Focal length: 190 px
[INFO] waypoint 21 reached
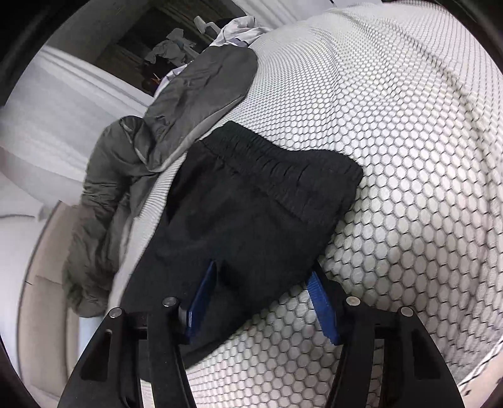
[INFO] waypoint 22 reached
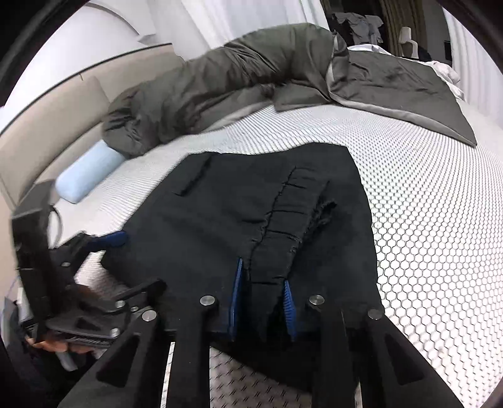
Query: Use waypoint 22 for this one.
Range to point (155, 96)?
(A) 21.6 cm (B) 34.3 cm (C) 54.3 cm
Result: C
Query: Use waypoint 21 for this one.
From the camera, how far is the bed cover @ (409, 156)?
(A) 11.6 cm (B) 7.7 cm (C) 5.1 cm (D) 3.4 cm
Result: A
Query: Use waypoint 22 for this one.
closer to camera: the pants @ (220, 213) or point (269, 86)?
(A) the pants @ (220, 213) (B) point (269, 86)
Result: A
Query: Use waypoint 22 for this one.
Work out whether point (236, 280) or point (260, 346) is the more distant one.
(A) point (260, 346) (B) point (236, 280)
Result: A
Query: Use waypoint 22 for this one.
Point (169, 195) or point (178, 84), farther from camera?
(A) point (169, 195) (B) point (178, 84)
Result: B
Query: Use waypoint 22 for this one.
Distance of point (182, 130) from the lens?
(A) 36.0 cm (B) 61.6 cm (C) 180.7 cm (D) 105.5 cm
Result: B
